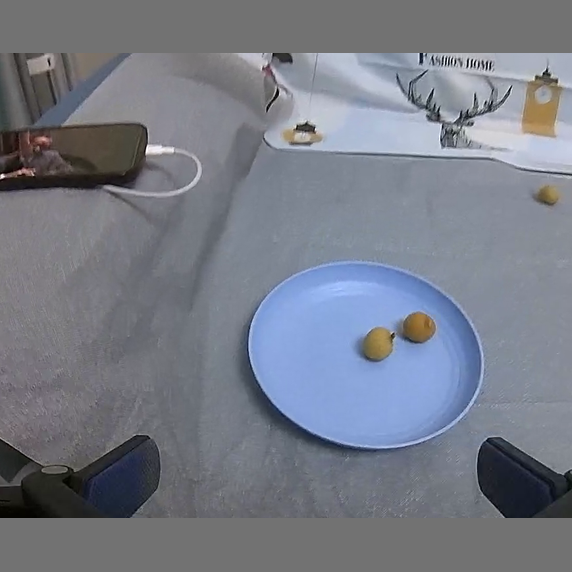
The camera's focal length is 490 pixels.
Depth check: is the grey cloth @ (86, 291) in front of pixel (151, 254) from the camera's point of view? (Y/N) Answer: Y
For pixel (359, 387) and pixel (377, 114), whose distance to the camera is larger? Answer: pixel (377, 114)
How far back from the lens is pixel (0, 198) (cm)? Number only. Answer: 31
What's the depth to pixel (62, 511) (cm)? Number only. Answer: 7
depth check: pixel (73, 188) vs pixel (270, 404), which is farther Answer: pixel (270, 404)
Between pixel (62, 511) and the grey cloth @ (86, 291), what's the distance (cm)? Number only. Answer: 24
